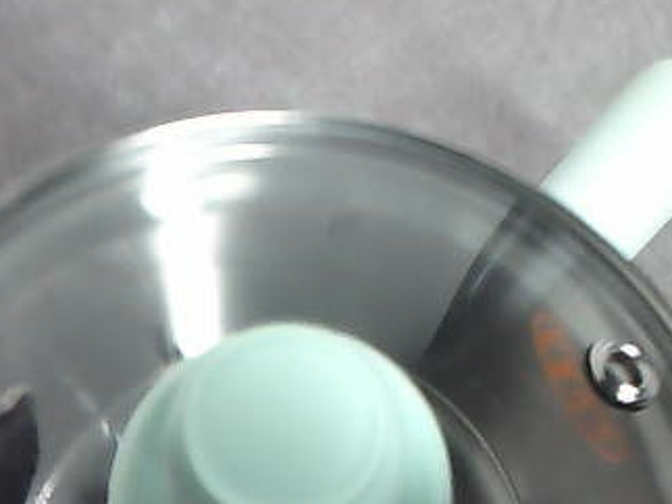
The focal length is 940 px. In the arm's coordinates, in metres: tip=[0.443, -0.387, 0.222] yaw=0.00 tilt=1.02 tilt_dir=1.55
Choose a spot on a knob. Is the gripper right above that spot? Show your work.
Knob: at (281, 492)
Where the gripper would land: (377, 415)
Gap right in the picture ≈ -0.011 m
Gap up in the picture ≈ -0.011 m
Picture right, in the arm's axes = (cos(yaw), sin(yaw)) = (cos(0.00), sin(0.00)) = (1.000, 0.000)
Picture up, in the arm's axes = (-sin(yaw), cos(yaw)) = (0.000, 1.000)
Move = gap right × picture right + gap up × picture up = -0.011 × (1.000, 0.000) + (-0.011) × (0.000, 1.000) = (-0.011, -0.011) m
New position = tip + move = (0.443, -0.387) + (-0.011, -0.011) = (0.432, -0.398) m
Distance to move = √((-0.011)² + (-0.011)²) = 0.016 m
Lined up (within 0.02 m)? 0.016 < 0.02, so yes
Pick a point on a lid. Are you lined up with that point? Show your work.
Lid: at (562, 315)
Where the gripper would land: (377, 415)
Gap right in the picture ≈ 0.038 m
Gap up in the picture ≈ 0.039 m
Picture right, in the arm's axes = (cos(yaw), sin(yaw)) = (cos(0.00), sin(0.00)) = (1.000, 0.000)
Picture up, in the arm's axes = (-sin(yaw), cos(yaw)) = (0.000, 1.000)
Move = gap right × picture right + gap up × picture up = 0.038 × (1.000, 0.000) + 0.039 × (0.000, 1.000) = (0.038, 0.039) m
New position = tip + move = (0.443, -0.387) + (0.038, 0.039) = (0.481, -0.348) m
Distance to move = √(0.038² + 0.039²) = 0.054 m
Lined up (within 0.02 m)? 0.054 ≥ 0.02, so no
